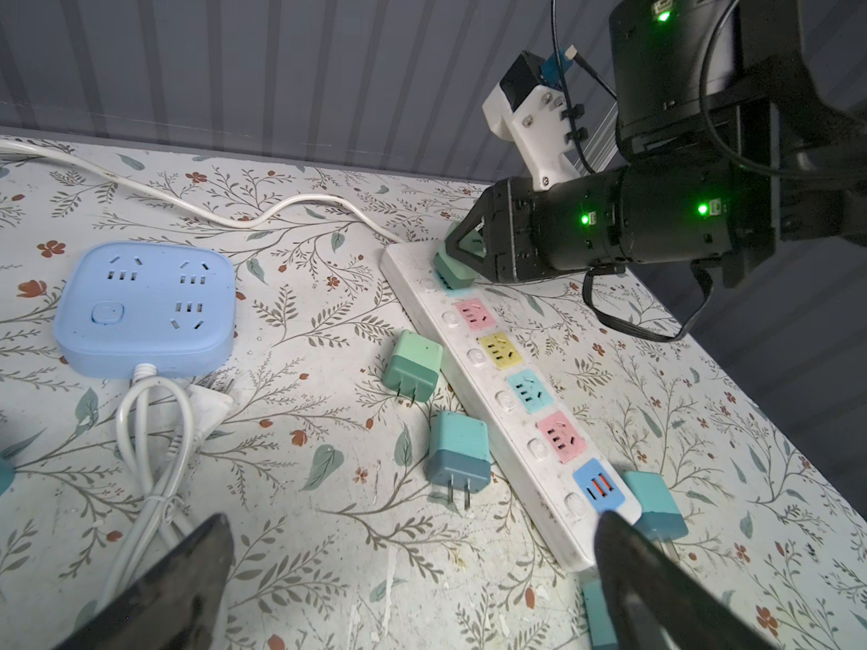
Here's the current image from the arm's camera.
(1) is the blue square socket block at column 594, row 479 farther than 30 centimeters from the gripper fingertips, measured straight-line?
A. Yes
B. No
Solution: B. No
(2) Which horizontal direction does the teal plug at column 413, row 371 take toward the blue square socket block at column 594, row 479 in this image, right or left?
A. right
B. left
Solution: A. right
(3) Hey, in this wrist-cam shot, is the blue square socket block at column 594, row 479 down or up from the teal plug at column 413, row 371?
A. down
B. up
Solution: A. down
